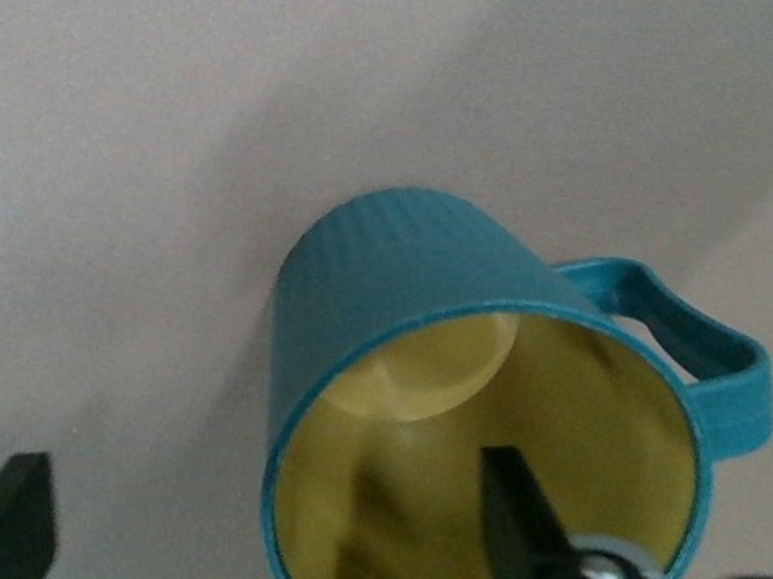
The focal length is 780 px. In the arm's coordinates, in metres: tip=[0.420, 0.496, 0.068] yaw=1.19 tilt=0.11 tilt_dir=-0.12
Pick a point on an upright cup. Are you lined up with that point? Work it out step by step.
Upright cup: pixel (407, 268)
Spot straight below the gripper: (269, 463)
Error right in the picture: about 0.030 m
Error up in the picture: about 0.042 m
Picture right, in the arm's axes = (cos(yaw), sin(yaw)) = (cos(1.19), sin(1.19)) = (0.372, 0.928)
Picture up, in the arm's axes = (-sin(yaw), cos(yaw)) = (-0.928, 0.372)
Move = error right * picture right + error up * picture up = 0.030 * (0.372, 0.928) + 0.042 * (-0.928, 0.372) = (-0.028, 0.043) m
Target = tip + move = (0.420, 0.496) + (-0.028, 0.043) = (0.392, 0.539) m
Distance to move = sqrt((-0.028)^2 + 0.043^2) = 0.051 m
Lined up (within 0.02 m)? 0.051 >= 0.02, so no
